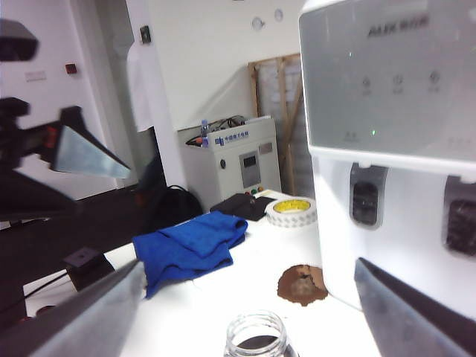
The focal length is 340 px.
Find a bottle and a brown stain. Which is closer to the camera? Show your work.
Bottle: at (255, 334), depth ≈ 25.6 cm
Brown stain: at (301, 285), depth ≈ 50.2 cm
Depths: 25.6 < 50.2
Closer to the camera: bottle
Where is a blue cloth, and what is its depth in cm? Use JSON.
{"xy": [189, 249], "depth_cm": 62.8}
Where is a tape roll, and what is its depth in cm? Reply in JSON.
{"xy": [293, 212], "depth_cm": 69.6}
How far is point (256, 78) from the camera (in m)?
2.18
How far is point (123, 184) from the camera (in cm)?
373.6
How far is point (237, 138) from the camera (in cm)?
191.2
